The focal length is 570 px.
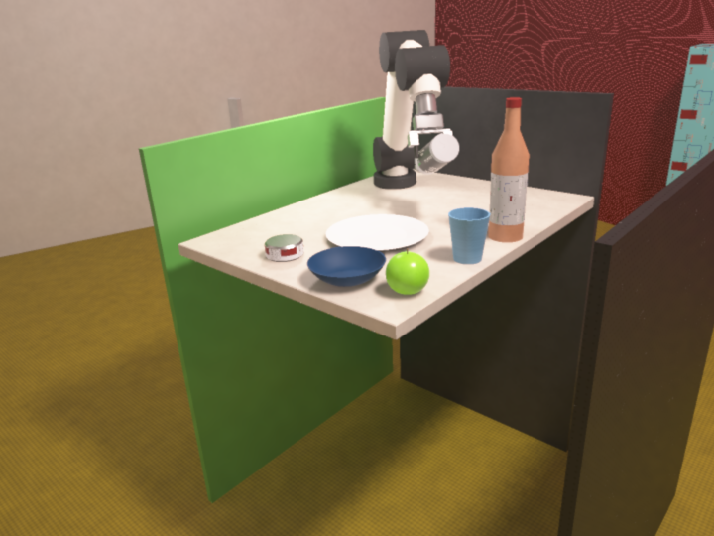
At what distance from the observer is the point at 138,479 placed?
183.8cm

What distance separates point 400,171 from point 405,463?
0.929 m

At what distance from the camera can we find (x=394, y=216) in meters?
1.423

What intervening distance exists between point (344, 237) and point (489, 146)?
2.042ft

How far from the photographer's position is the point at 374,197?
64.28 inches

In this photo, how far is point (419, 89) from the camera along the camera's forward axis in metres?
1.365

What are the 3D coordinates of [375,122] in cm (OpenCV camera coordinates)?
(6.1, -47.9, 189.0)

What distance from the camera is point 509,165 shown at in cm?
119.8

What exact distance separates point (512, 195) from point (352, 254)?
0.363 meters

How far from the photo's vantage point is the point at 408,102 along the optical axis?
1.565 metres

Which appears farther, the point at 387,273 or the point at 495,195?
the point at 495,195

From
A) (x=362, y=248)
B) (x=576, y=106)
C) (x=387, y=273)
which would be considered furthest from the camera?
(x=576, y=106)

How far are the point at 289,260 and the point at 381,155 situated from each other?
0.573 metres

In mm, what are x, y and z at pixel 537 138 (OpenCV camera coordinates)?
(496, -355, 1582)

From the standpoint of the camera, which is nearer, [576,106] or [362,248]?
[362,248]

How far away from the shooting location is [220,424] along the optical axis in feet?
5.524

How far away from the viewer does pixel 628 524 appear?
119.1 centimetres

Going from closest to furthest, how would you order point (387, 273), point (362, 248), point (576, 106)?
1. point (387, 273)
2. point (362, 248)
3. point (576, 106)

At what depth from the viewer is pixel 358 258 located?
117.7cm

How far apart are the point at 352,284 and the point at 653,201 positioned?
20.24 inches

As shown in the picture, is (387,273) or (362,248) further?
(362,248)

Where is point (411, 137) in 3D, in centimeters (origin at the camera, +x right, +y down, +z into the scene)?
(12.9, -31.2, 137.5)

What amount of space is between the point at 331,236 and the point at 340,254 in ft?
0.468
